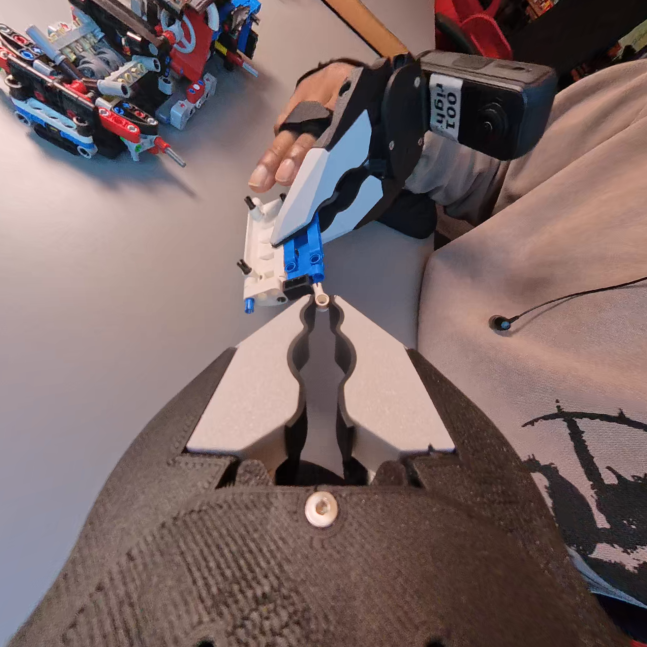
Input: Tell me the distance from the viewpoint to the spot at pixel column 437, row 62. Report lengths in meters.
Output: 0.188 meters
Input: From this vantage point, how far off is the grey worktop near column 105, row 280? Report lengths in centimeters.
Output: 16.5 centimeters
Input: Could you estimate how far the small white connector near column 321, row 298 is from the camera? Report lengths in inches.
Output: 5.7 inches
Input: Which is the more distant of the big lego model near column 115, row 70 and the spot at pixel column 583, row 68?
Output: The spot at pixel column 583, row 68
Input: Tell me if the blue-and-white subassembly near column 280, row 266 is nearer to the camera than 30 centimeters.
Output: Yes
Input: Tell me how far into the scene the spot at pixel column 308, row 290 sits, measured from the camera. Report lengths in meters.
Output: 0.155 meters
